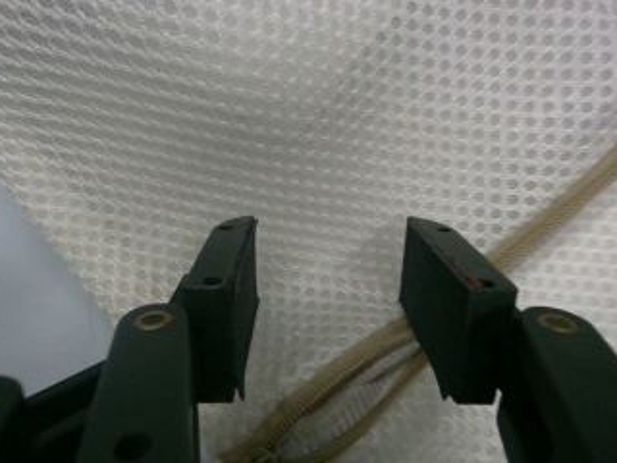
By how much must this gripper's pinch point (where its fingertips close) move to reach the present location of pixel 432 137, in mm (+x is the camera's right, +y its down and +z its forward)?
(31, -34, 7)

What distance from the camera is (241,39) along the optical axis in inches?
4.48

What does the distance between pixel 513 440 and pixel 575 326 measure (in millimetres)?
20

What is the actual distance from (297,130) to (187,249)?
39mm

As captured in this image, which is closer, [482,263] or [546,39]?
[482,263]

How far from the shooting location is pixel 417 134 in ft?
0.396

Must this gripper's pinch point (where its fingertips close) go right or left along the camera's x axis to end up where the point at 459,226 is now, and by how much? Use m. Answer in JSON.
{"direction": "right", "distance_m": 0.033}

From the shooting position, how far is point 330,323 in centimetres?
9.7

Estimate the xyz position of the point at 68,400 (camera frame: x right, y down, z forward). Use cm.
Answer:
(-3.7, 2.6, 6.2)

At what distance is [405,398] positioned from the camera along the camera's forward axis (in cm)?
9.5

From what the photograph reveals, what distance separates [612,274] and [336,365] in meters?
0.085

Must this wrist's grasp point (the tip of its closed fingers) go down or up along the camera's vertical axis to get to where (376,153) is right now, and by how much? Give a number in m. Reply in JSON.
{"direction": "up", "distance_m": 0.027}

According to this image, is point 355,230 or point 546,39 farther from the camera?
point 546,39

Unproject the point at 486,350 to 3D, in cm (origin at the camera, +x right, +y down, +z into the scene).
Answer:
(3.0, 2.0, 7.2)

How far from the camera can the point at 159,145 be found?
0.099 m

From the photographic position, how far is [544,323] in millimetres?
68

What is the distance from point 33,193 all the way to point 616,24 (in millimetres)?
167

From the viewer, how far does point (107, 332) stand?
107mm

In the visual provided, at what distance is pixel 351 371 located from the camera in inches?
3.69

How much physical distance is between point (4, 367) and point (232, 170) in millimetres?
83

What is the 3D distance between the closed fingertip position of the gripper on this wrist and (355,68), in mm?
55

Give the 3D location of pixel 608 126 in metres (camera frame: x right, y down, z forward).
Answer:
(0.088, -0.031, 0.125)

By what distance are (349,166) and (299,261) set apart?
0.026 metres

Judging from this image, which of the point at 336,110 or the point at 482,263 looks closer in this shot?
the point at 482,263

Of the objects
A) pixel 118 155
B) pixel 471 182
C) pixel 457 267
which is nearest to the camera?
pixel 457 267

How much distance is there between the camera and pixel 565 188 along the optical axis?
4.86 inches

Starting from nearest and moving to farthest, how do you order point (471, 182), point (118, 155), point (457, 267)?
point (457, 267) < point (118, 155) < point (471, 182)
